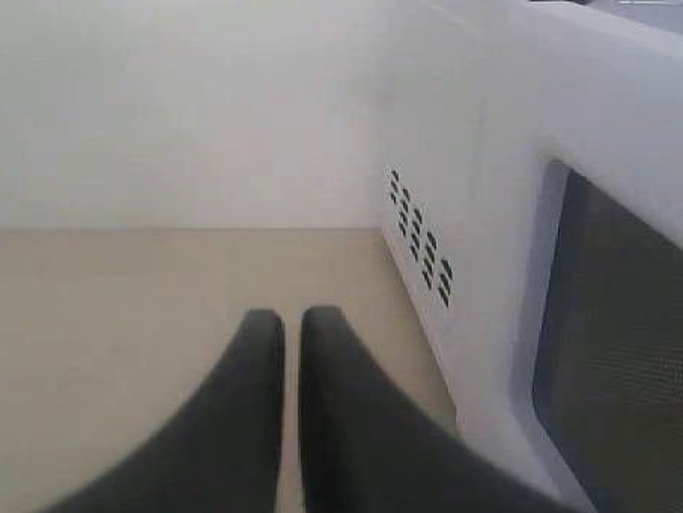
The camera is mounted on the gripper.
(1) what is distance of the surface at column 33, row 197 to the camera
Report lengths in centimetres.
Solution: 62.8cm
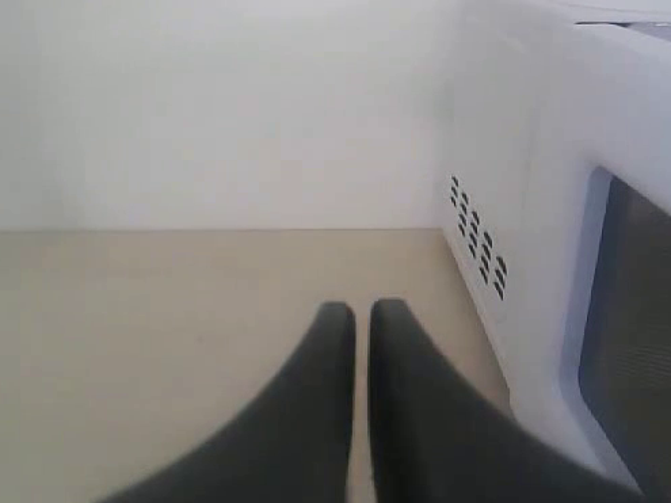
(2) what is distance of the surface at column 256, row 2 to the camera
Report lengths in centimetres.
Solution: 56.0cm
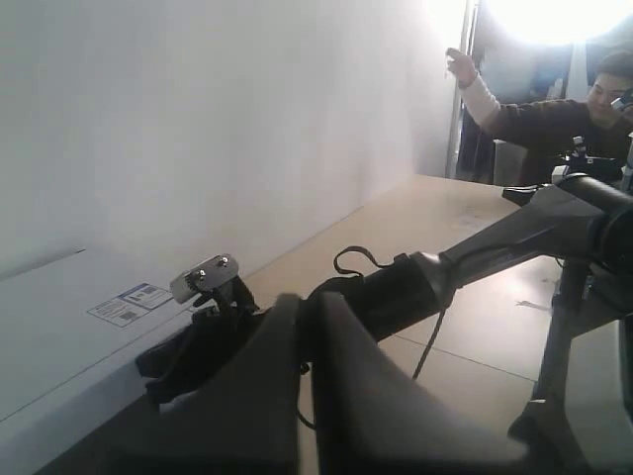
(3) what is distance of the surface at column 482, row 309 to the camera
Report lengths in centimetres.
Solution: 109.7cm
